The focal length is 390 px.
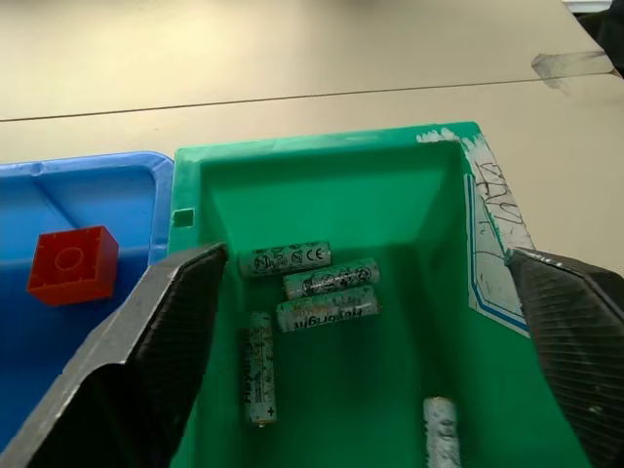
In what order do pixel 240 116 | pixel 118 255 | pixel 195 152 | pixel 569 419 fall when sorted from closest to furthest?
pixel 569 419
pixel 195 152
pixel 118 255
pixel 240 116

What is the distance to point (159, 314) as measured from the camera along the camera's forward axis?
64 mm

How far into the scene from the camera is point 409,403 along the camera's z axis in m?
0.181

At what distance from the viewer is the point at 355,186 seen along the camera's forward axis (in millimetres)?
181

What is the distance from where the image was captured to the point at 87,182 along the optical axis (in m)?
0.180

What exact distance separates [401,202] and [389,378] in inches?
3.42

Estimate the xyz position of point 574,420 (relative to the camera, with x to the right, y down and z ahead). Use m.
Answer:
(0.049, 0.034, 0.070)

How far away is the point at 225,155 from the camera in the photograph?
0.158m

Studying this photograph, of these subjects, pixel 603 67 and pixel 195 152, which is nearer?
pixel 195 152

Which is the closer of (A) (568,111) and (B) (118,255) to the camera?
(B) (118,255)

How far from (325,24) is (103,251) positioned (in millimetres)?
297

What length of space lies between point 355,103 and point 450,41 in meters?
0.132

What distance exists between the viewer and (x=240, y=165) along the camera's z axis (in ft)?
0.528

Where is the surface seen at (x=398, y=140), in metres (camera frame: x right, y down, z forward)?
(0.038, -0.039, 0.163)

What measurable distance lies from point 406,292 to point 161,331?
0.550ft

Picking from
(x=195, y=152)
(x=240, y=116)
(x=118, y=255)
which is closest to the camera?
(x=195, y=152)

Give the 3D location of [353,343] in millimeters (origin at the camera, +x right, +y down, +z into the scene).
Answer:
(23, 57, 197)

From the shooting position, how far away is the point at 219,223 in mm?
180

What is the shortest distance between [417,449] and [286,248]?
114mm

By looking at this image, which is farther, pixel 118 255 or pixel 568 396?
pixel 118 255

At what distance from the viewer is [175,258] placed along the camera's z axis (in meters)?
0.081

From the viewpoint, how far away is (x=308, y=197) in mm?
184

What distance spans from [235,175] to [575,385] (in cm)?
13.4
